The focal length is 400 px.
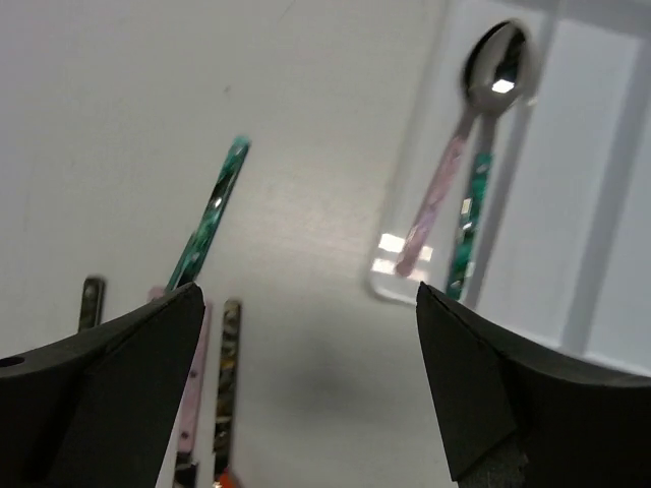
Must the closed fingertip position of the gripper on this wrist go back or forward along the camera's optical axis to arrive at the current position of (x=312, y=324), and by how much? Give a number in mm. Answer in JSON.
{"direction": "forward", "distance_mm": 161}

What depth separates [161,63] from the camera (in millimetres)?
326

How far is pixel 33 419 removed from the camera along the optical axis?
64mm

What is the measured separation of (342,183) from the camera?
0.317 m

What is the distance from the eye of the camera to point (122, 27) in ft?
1.078

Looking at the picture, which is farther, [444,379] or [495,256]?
[495,256]

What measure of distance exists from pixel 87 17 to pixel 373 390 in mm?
385

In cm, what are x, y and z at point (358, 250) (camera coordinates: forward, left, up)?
(31.4, -2.6, 0.0)

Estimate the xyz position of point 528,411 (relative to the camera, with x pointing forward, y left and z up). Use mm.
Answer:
(69, -36, -28)

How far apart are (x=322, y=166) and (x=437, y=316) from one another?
217 mm

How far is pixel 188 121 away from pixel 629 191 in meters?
0.355

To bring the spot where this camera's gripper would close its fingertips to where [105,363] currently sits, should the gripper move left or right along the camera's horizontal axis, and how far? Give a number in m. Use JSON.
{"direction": "left", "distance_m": 0.041}

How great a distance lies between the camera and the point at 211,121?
322 millimetres

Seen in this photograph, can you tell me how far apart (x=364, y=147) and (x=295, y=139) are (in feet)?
0.183

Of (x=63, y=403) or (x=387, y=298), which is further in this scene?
(x=387, y=298)

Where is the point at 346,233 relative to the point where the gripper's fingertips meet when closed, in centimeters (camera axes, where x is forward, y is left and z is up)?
(16.5, -2.2, 3.0)

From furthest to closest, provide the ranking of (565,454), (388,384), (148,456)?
(388,384) > (148,456) > (565,454)

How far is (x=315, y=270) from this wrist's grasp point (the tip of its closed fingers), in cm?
16.4

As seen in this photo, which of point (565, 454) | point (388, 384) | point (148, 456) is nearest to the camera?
point (565, 454)

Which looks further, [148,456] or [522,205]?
[522,205]

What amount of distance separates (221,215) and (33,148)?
0.167 metres

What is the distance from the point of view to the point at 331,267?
31.3 centimetres

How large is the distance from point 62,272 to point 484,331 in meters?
0.332

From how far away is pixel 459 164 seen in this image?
31.0 cm

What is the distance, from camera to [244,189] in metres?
0.318

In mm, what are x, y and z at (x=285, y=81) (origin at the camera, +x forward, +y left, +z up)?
(323, 33, 137)

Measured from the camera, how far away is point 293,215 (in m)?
0.316
